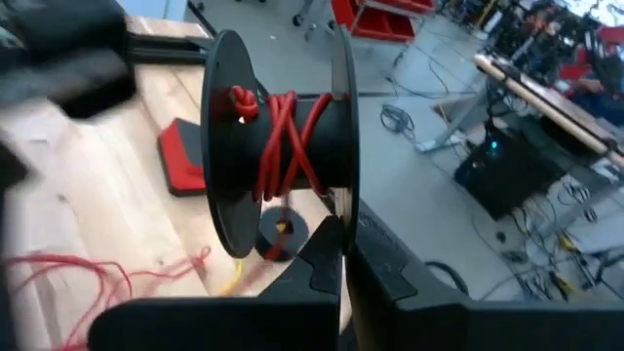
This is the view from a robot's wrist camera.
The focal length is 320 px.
Q1. Which one is closer up, the black reel at x=234, y=154 or the point at x=451, y=119? Reply in plain English.
A1. It's the black reel at x=234, y=154.

Q2. How much depth separates the point at x=549, y=162 from the point at x=309, y=79? In m, please. Reply in plain English.
A2. 0.62 metres more distance.

Q3. The point at x=160, y=168 closer than 1 metre to the lens? Return a boolean.
A3. True

Q4. Is the point at x=377, y=59 less than 6 metres from the camera? Return a boolean.
A4. True

Q5. Depth to the point at x=329, y=279, please. In m, please. Reply in plain English.
A5. It's roughly 0.06 metres from the lens.

